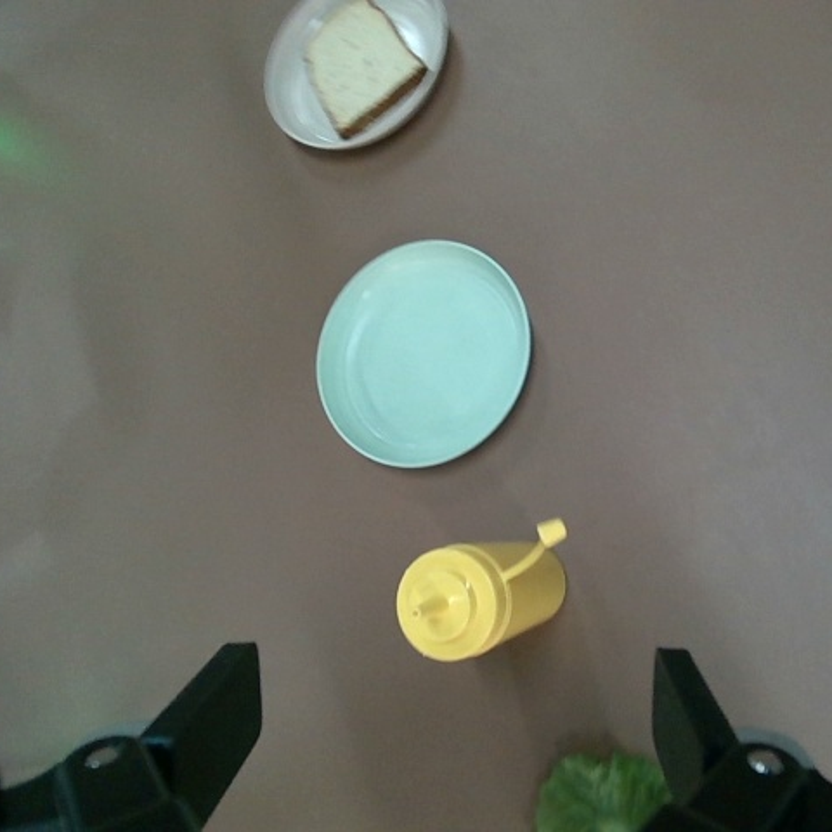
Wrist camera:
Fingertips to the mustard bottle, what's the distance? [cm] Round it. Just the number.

21

